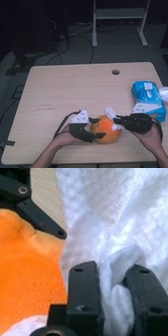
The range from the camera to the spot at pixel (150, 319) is 7.2 cm.
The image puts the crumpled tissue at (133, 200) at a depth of 10.6 cm.
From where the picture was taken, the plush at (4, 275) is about 11.7 cm away.
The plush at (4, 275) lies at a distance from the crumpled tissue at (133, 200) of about 5.5 cm.
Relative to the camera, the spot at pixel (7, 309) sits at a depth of 10.8 cm.
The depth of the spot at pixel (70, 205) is 10.9 cm.
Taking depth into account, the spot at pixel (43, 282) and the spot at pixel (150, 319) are 5.2 cm apart.
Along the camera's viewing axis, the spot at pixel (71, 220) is 10.8 cm out.
